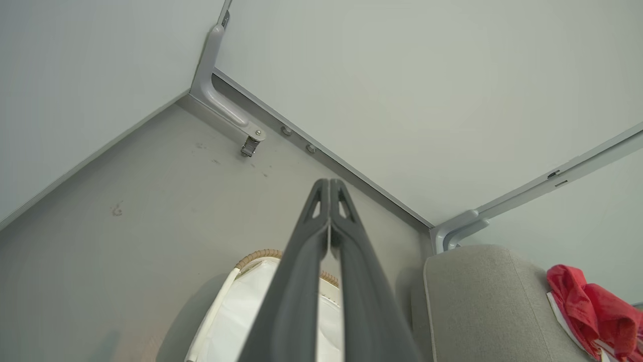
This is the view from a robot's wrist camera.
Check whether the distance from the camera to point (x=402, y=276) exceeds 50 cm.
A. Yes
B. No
A
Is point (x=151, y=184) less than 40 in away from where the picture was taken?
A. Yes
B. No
A
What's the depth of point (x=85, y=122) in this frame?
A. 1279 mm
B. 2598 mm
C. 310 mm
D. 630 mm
C
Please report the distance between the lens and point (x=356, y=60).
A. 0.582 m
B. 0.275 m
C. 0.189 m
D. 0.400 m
A
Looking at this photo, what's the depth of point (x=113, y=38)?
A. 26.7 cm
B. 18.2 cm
A
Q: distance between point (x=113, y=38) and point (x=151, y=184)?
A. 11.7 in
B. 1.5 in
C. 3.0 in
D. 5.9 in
A
